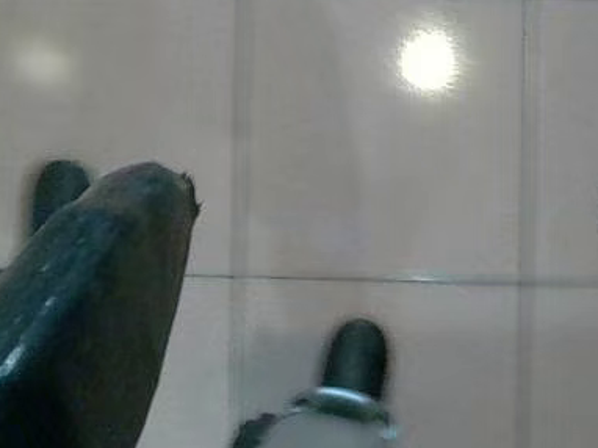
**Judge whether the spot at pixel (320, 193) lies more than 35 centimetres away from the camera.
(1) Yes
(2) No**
(1) Yes

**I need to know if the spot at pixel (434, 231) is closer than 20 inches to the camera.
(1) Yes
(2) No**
(2) No

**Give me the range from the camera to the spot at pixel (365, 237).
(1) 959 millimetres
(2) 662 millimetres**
(2) 662 millimetres

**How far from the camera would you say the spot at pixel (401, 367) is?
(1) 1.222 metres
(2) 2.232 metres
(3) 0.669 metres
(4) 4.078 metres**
(3) 0.669 metres

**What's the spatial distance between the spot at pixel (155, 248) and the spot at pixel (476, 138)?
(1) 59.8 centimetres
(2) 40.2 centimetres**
(1) 59.8 centimetres

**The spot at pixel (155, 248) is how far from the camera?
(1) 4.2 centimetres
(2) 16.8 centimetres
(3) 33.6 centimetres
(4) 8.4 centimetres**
(4) 8.4 centimetres

